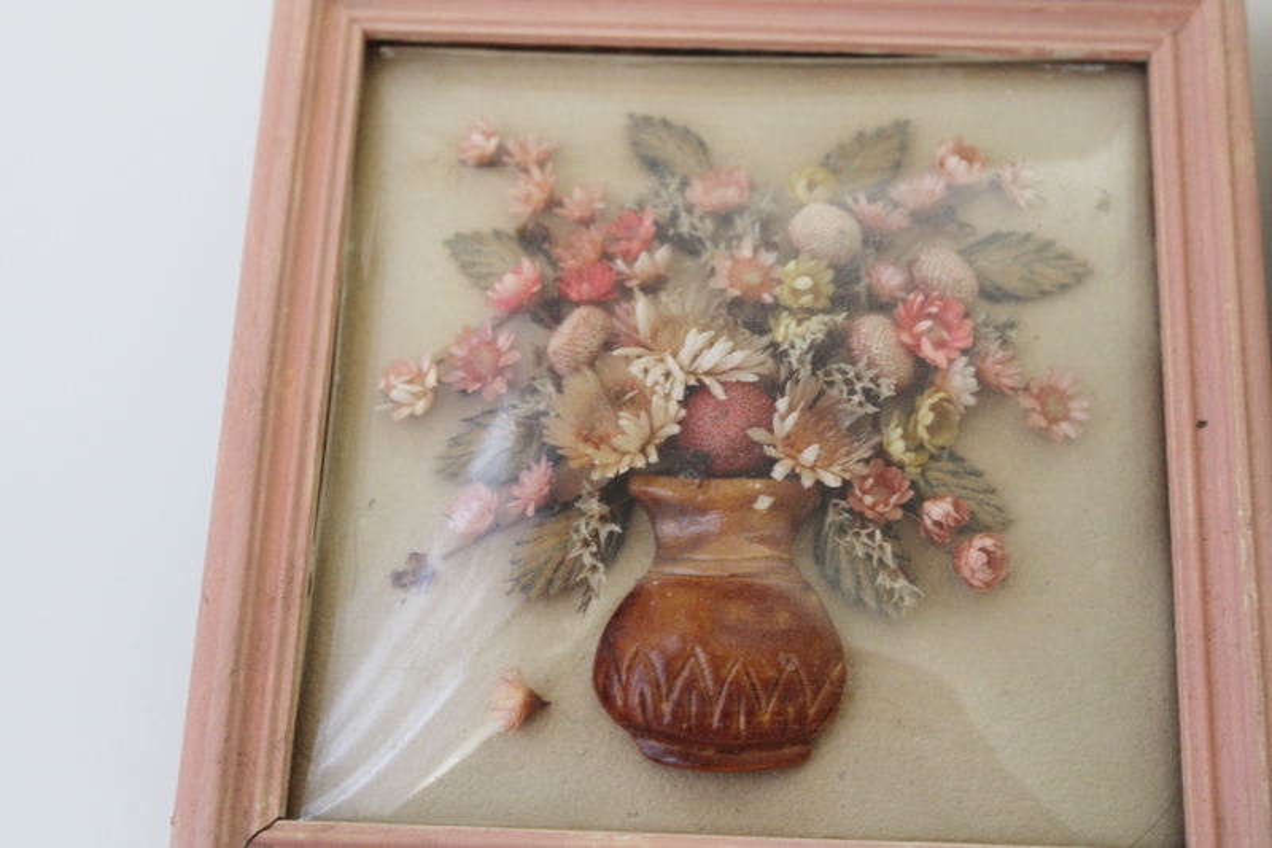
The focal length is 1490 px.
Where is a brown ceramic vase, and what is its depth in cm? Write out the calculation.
Location: (722, 630)
Edges: (722, 481), (722, 770)
Size in the image = 770 - 481 = 289 px
Real size: about 4.3 cm
Depth = focal length * real size / size in the image = 1490 * 4.3 / 289 = 22.2 cm
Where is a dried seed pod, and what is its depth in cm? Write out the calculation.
Location: (727, 428)
Edges: (706, 471), (760, 388)
Size in the image = sqrt((760 - 706)^2 + (471 - 388)^2) = 99 px
Real size: about 1.5 cm
Depth = focal length * real size / size in the image = 1490 * 1.5 / 99 = 22.6 cm
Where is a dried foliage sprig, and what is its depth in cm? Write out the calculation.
Location: (864, 562)
Edges: (822, 514), (910, 610)
Size in the image = sqrt((910 - 822)^2 + (610 - 514)^2) = 130 px
Real size: about 2.0 cm
Depth = focal length * real size / size in the image = 1490 * 2.0 / 130 = 22.9 cm
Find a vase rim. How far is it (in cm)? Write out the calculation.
Location: (724, 489)
Edges: (628, 484), (819, 495)
Size in the image = sqrt((819 - 628)^2 + (495 - 484)^2) = 191 px
Real size: about 2.9 cm
Depth = focal length * real size / size in the image = 1490 * 2.9 / 191 = 22.6 cm
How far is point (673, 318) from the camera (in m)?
0.238
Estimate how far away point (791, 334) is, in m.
0.236
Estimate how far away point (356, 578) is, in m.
0.231
